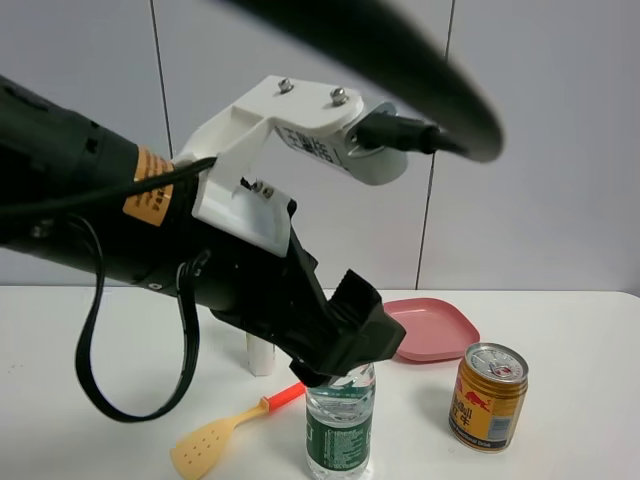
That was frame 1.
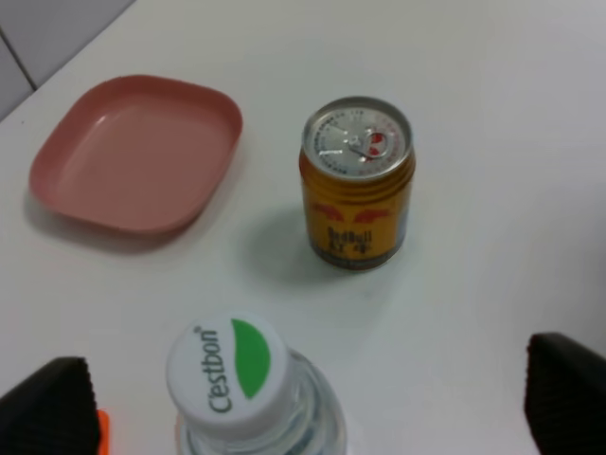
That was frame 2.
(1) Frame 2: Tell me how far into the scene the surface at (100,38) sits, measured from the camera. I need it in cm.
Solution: Maybe 50.3 centimeters.
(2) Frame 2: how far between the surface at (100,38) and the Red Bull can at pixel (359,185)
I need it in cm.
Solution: That's roughly 34.3 centimeters.
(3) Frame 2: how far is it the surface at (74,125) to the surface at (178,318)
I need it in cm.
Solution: They're about 19.1 centimeters apart.
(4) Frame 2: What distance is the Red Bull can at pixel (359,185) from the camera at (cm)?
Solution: The Red Bull can at pixel (359,185) sits about 26.9 centimeters away.
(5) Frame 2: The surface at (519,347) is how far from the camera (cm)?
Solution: That's 31.9 centimeters.
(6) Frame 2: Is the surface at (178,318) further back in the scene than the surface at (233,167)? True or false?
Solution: False.
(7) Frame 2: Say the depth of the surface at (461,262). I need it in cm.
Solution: 34.3 centimeters, roughly.
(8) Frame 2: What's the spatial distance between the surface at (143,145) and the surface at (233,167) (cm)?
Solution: 7.5 centimeters or so.
